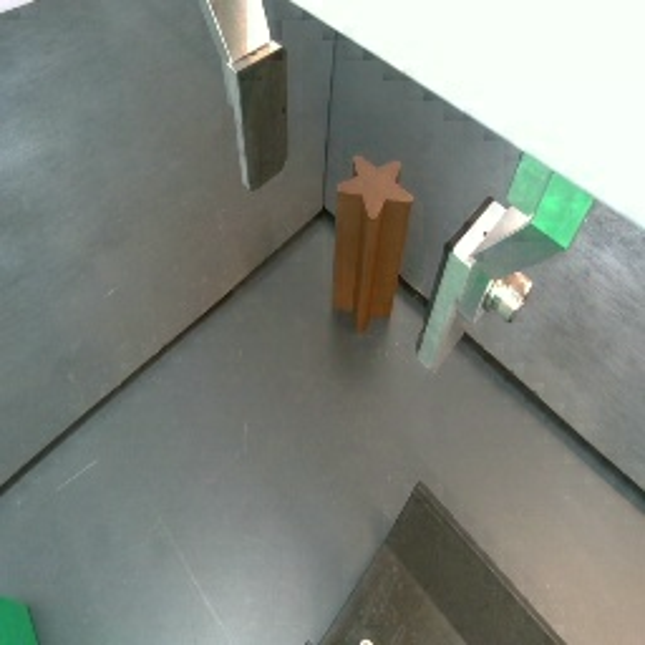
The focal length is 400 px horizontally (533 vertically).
The distance between the camera and pixel <374, 182> comes out to 28.8 centimetres.
The depth at pixel <117, 399> is 31.7 centimetres.
In this image, the depth of pixel <31, 328> is roughly 28.3 centimetres.
Pixel <74, 605> sits 25.0 centimetres from the camera.
